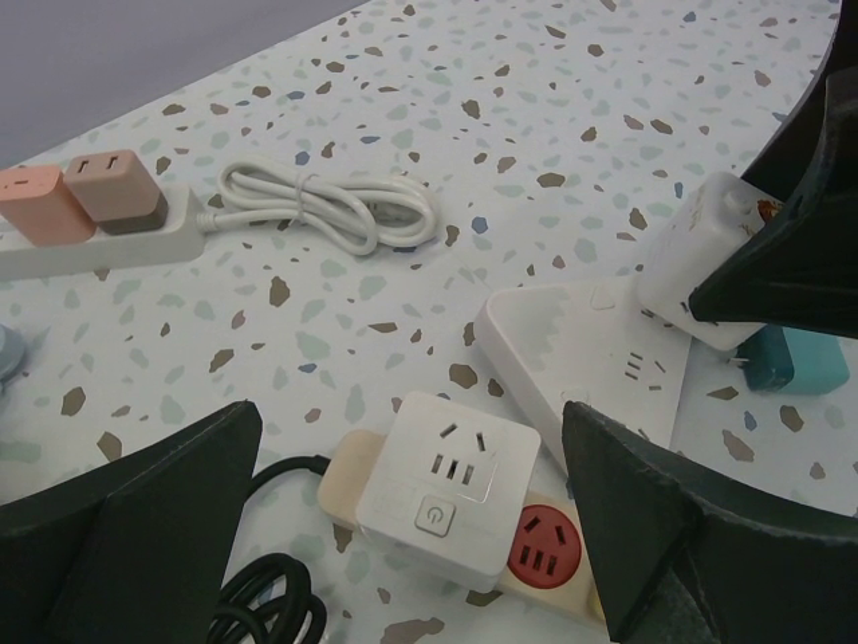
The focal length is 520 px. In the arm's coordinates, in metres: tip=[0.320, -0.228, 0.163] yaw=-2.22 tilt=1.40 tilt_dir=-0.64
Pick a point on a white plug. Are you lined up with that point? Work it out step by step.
White plug: at (445, 490)
Spot straight below the gripper: (424, 475)
Offset right in the picture ≈ 0.008 m
Offset up in the picture ≈ -0.006 m
Picture right, in the arm's axes = (cos(yaw), sin(yaw)) = (cos(-2.22), sin(-2.22)) = (-0.605, -0.797)
Picture up, in the arm's axes = (-sin(yaw), cos(yaw)) = (0.797, -0.605)
Move = offset right × picture right + offset up × picture up = 0.008 × (-0.605, -0.797) + (-0.006) × (0.797, -0.605) = (-0.010, -0.003) m
Goal = tip + move = (0.320, -0.228) + (-0.010, -0.003) = (0.310, -0.231) m
Distance to move = √((-0.010)² + (-0.003)²) = 0.010 m
Lined up (within 0.02 m)? 0.010 < 0.02, so yes
